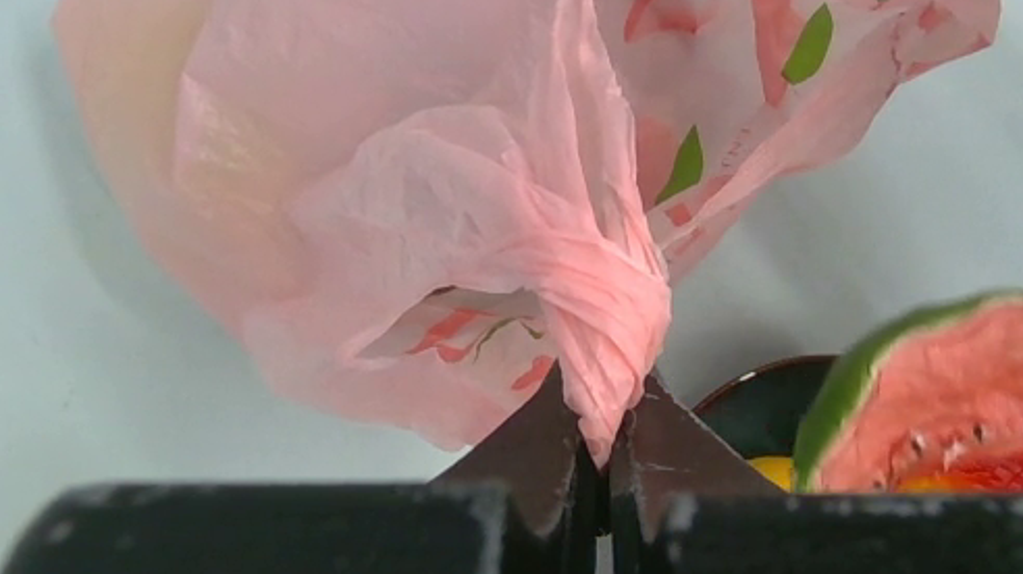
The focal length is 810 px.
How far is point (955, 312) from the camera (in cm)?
26.6
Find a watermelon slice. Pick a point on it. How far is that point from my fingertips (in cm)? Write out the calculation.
Where the fingertips would meet: pixel (606, 338), depth ≈ 14.9 cm
Watermelon slice: pixel (978, 379), depth ≈ 26.7 cm
Forward = object depth − fingertip depth = 26.7 − 14.9 = 11.8 cm
Right of the fingertips ≈ 12.2 cm
Down from the fingertips ≈ 2.8 cm
Total distance = √(forward² + right² + down²) = √(11.8² + 12.2² + 2.8²) = 17.2 cm
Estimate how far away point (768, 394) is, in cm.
36.1
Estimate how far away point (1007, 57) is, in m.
0.491
